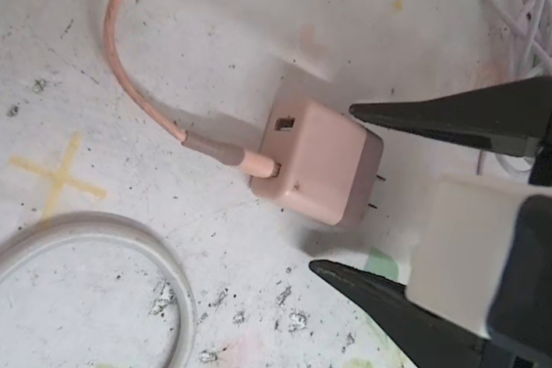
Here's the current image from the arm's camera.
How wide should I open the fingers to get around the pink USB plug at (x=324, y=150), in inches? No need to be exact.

2 in.

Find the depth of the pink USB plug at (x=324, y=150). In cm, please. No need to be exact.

21 cm.

